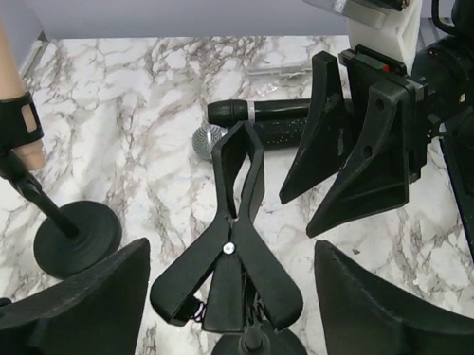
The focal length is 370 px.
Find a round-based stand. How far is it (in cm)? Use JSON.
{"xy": [63, 257], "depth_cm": 46.1}
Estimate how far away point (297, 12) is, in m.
0.706
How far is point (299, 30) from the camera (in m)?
0.734
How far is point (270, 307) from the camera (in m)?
0.113
